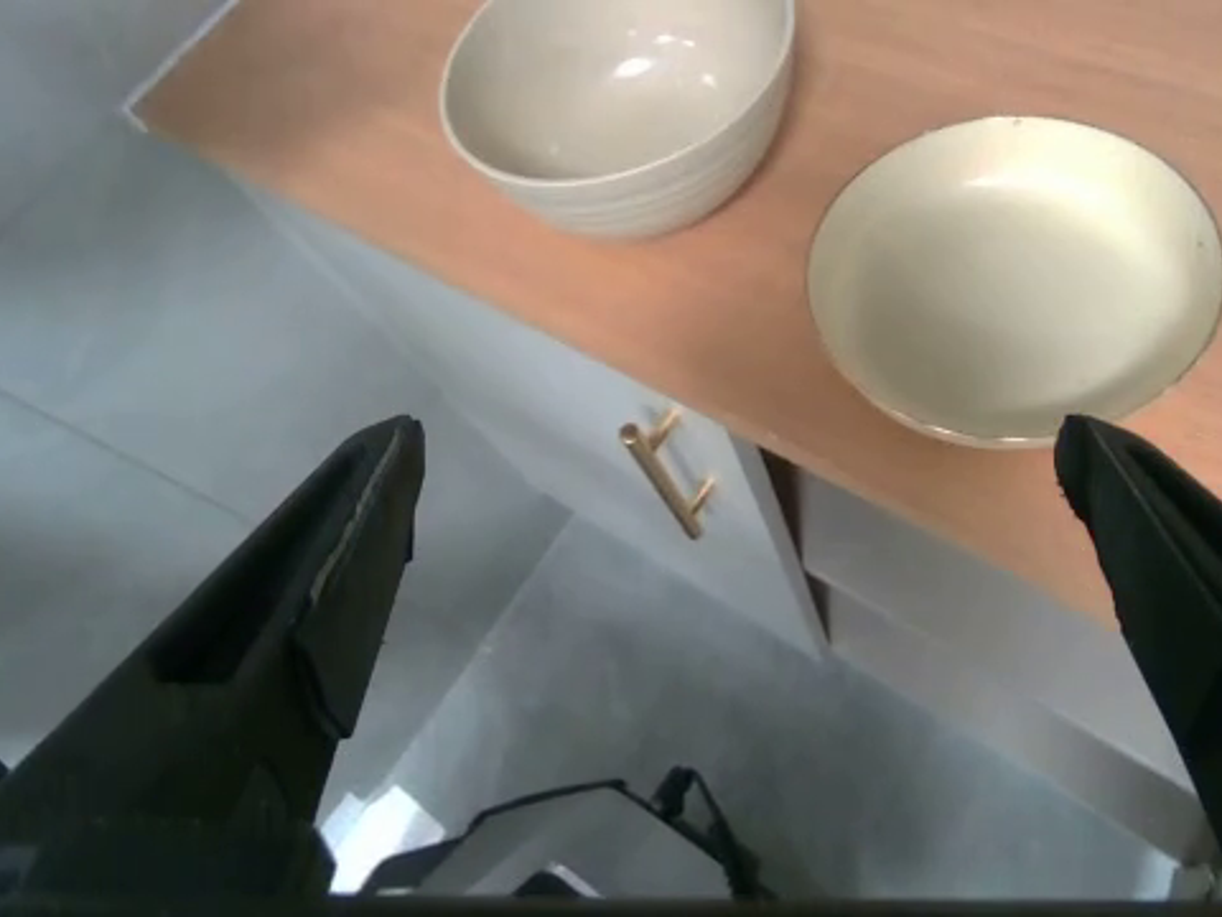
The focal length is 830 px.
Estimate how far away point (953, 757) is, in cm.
90.9
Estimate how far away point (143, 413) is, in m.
0.563
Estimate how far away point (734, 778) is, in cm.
98.6
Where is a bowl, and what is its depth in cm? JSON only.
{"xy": [612, 98], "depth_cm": 41.1}
